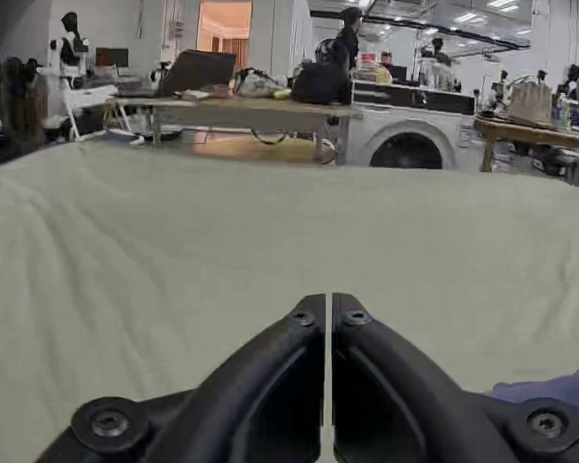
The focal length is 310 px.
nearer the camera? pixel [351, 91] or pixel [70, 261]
pixel [70, 261]
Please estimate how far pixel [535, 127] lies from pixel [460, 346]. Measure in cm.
142.4
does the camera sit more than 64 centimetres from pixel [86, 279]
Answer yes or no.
No.
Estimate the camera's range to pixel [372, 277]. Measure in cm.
41.6
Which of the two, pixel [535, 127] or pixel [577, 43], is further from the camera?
pixel [577, 43]
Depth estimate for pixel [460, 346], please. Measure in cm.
29.7
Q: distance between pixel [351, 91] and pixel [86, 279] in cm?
116.1
